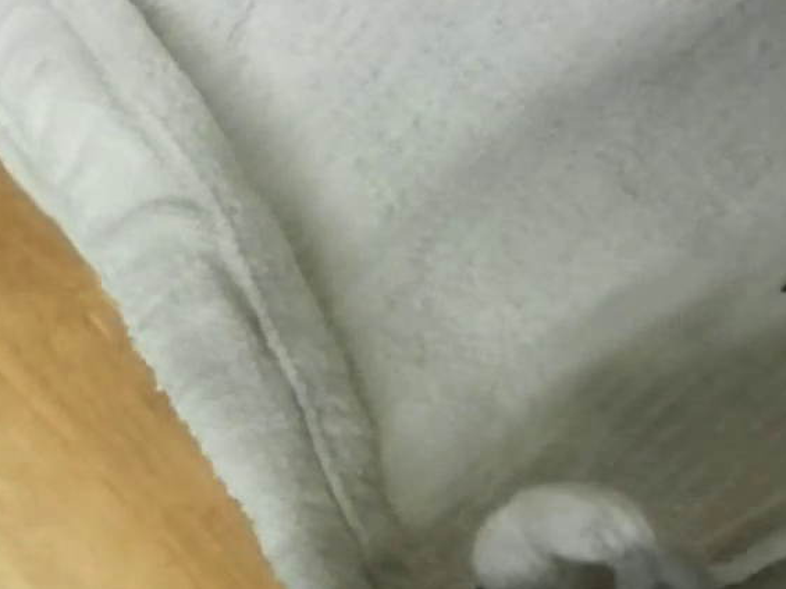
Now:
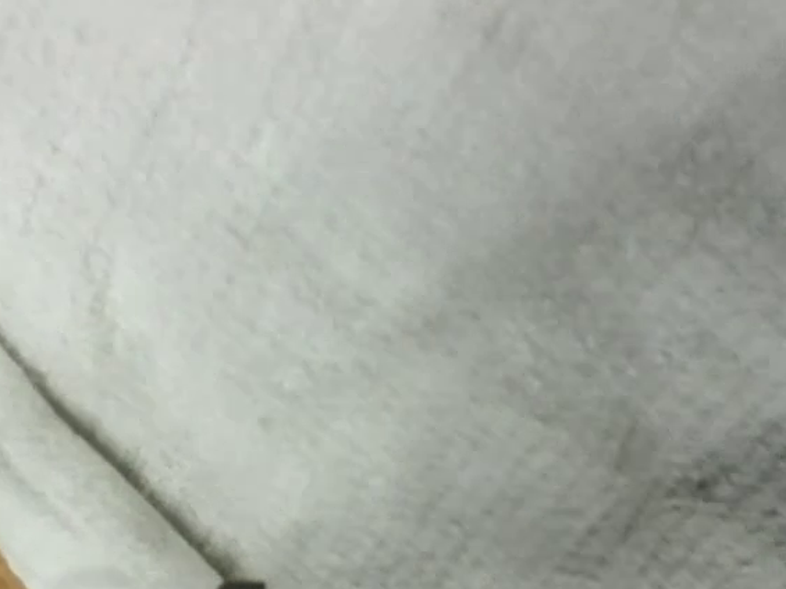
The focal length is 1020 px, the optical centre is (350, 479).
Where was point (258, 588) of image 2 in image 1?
on the gripper
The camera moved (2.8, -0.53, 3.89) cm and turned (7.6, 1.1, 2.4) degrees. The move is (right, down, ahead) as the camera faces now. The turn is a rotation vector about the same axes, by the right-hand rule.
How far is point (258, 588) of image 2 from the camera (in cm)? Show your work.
Match in image 1: it moves with the camera, so can't triangulate
Estimated depth ≈ 15.3 cm
